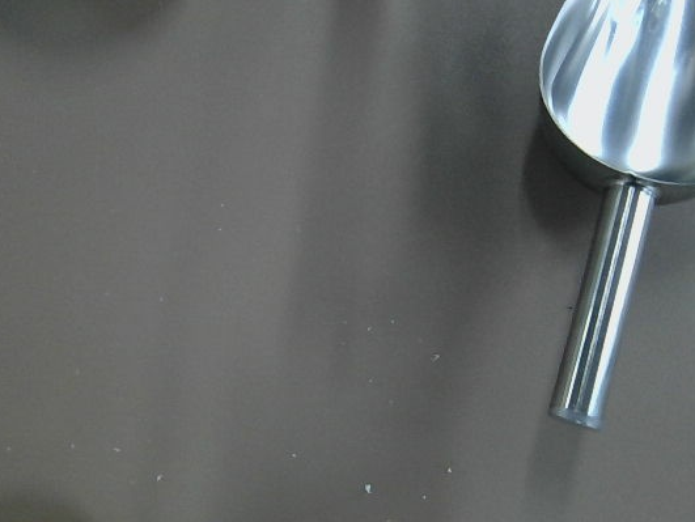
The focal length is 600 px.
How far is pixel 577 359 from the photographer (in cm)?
21.6

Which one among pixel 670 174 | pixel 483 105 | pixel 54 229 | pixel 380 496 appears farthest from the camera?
pixel 54 229

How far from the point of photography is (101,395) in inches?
11.61

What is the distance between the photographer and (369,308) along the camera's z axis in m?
0.283

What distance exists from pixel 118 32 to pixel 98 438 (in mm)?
208

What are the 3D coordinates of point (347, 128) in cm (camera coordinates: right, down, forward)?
(0.0, -6.5, 29.8)

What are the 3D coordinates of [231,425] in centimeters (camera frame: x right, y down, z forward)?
(-5.4, 7.7, 28.4)

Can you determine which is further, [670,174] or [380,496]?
[380,496]

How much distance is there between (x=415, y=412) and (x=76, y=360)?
16.6 centimetres

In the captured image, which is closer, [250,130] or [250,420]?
[250,420]

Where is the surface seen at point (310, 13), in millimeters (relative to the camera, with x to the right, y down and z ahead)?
(-19, -126, 310)

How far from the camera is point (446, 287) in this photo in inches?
11.00

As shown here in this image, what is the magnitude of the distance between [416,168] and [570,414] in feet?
0.443

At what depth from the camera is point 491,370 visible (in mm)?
271

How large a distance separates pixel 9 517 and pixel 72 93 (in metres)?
0.213

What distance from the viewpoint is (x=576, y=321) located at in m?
0.223

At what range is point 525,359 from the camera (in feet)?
0.884

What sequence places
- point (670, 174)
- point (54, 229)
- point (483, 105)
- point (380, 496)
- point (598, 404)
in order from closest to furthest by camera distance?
1. point (598, 404)
2. point (670, 174)
3. point (380, 496)
4. point (483, 105)
5. point (54, 229)

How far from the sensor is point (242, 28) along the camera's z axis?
1.032 ft

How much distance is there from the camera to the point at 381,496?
10.60 inches

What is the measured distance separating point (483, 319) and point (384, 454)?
0.076 m

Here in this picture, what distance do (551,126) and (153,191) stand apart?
0.192 m

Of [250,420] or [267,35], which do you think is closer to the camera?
[250,420]
